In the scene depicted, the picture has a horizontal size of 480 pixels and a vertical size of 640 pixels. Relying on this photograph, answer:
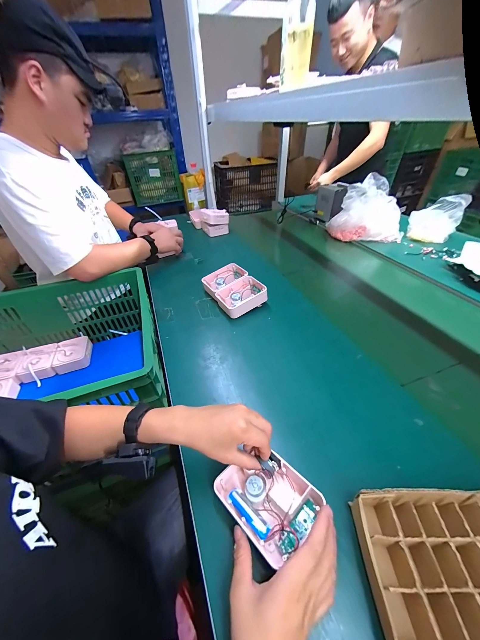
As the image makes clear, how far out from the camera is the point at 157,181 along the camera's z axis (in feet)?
7.202

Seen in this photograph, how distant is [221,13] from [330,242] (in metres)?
1.067

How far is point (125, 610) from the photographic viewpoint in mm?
224

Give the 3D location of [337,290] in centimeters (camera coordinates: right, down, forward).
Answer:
(30.7, -8.8, 77.2)

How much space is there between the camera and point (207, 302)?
72.8 centimetres

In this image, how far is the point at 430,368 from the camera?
1.705ft

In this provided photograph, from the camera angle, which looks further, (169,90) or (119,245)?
(169,90)

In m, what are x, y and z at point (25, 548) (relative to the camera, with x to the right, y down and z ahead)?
(-0.178, 0.191, 0.180)

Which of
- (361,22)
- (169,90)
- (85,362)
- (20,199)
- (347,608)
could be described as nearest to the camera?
(347,608)

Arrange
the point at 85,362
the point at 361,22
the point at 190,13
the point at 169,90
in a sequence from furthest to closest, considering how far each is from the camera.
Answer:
1. the point at 169,90
2. the point at 361,22
3. the point at 190,13
4. the point at 85,362

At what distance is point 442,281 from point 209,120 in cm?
122.8

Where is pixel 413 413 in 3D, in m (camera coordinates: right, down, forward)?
(0.319, 0.175, 0.438)

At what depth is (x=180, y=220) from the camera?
1.310m

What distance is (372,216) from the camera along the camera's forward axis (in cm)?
95.1

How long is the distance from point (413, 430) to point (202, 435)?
37.2 centimetres

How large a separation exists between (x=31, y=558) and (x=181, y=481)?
1.155 ft

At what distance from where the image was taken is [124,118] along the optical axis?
2.134 meters

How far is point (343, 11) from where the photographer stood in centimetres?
114.3

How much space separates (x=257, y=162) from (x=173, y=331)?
2307 millimetres

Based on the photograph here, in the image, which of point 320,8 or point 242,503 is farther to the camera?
point 320,8

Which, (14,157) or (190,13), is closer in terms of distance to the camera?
(14,157)

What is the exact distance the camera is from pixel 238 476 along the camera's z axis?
36.1cm

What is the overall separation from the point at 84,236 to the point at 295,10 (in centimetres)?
75.8
